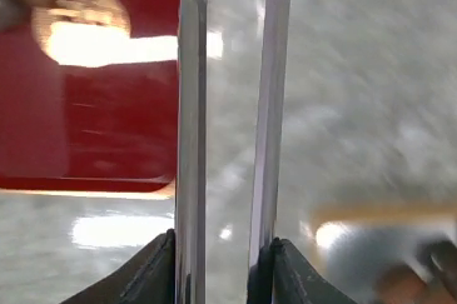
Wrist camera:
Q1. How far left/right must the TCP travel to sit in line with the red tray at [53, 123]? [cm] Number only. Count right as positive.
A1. -13.8

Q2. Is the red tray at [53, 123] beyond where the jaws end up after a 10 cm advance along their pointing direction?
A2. yes

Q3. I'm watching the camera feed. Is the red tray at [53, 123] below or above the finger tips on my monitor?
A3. above

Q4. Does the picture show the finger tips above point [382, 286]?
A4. yes

